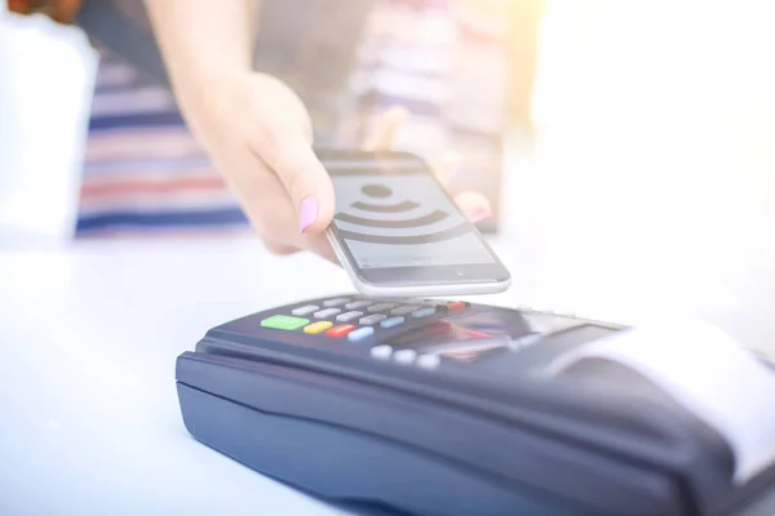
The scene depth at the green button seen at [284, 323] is 0.432 metres.
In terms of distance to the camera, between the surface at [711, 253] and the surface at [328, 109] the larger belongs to the surface at [328, 109].
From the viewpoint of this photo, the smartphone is 0.489 metres away.
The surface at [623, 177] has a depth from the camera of 0.528 metres.
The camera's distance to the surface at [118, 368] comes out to 0.494 metres.
